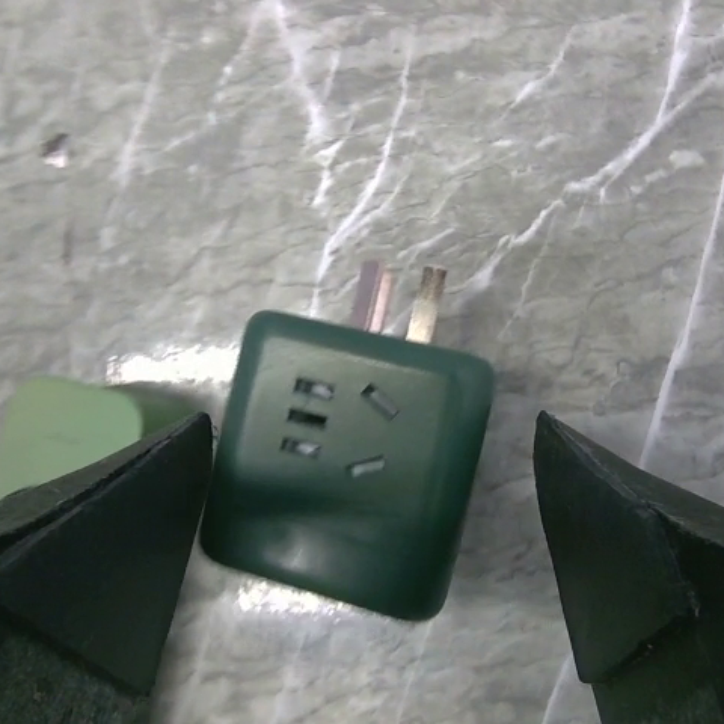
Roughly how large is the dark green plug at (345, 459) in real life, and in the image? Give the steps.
Physical span: about 5.6 cm
Opposite edges: (315, 593), (375, 334)
Apparent span = sqrt((375 - 315)^2 + (593 - 334)^2) = 266 px
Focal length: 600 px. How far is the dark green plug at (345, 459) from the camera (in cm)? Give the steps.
Distance = focal length * physical span / apparent span = 600 * 5.6 / 266 = 12.6 cm
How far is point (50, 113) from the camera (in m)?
0.205
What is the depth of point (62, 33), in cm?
20.6
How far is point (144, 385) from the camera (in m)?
0.193
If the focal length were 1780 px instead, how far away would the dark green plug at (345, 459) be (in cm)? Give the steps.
Distance = focal length * physical span / apparent span = 1780 * 5.6 / 266 = 37.5 cm
